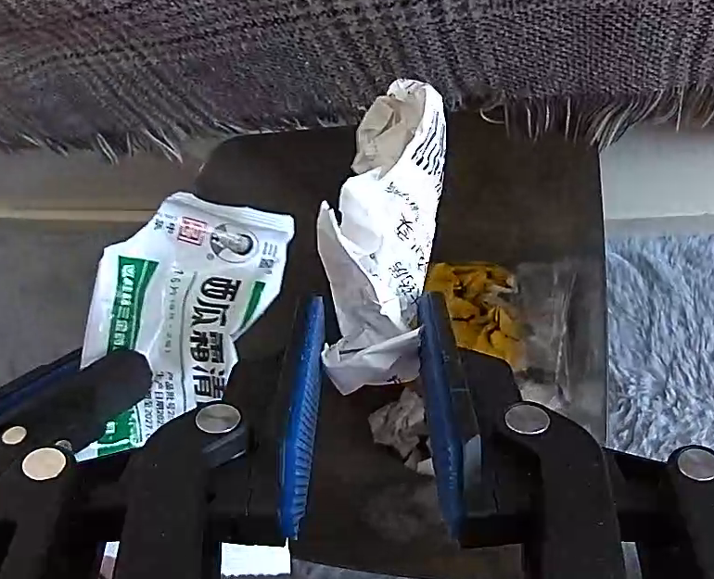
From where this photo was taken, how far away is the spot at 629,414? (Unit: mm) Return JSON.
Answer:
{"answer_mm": 383}
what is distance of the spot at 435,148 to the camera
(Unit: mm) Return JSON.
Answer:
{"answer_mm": 129}
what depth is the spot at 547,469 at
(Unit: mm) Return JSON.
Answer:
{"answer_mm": 72}
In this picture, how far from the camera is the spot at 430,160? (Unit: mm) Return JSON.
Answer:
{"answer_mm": 127}
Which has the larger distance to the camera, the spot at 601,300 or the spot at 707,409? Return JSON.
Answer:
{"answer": "spot at 707,409"}
